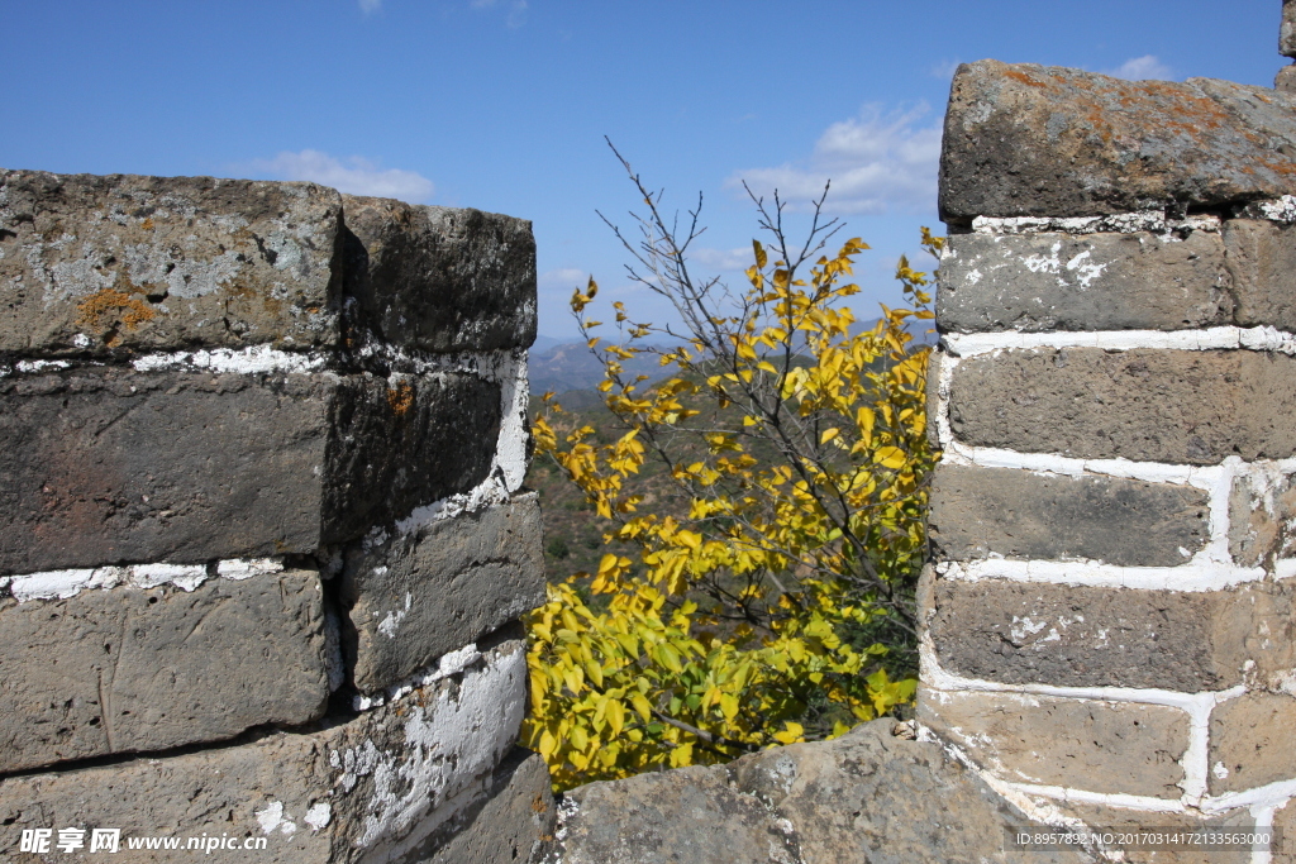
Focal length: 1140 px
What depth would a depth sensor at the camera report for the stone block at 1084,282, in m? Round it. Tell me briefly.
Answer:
It's 1.4 metres away.
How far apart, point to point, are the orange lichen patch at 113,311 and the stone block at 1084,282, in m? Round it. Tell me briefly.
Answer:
Somewhere around 1.1 metres.
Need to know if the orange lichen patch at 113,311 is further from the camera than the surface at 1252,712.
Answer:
No.
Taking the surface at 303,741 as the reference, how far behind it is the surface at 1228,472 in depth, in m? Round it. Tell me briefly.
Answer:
The surface at 1228,472 is farther by 0.2 metres.
